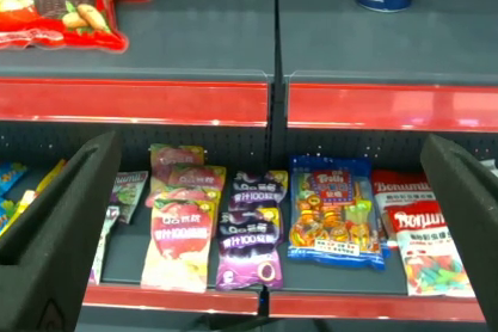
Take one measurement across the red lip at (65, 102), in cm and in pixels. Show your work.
Real span ≈ 3.9 cm
Opposite edges: (65, 79), (65, 120)
Apparent span = 120 − 79 = 41 px
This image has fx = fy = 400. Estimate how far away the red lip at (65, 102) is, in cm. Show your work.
Distance from the camera = focal length × real span / apparent span = 400 × 3.9 / 41 = 38.0 cm
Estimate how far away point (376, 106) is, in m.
0.351
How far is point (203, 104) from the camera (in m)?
0.357
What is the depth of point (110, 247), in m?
0.684
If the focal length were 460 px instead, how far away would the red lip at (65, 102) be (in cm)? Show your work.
Distance from the camera = focal length × real span / apparent span = 460 × 3.9 / 41 = 43.8 cm
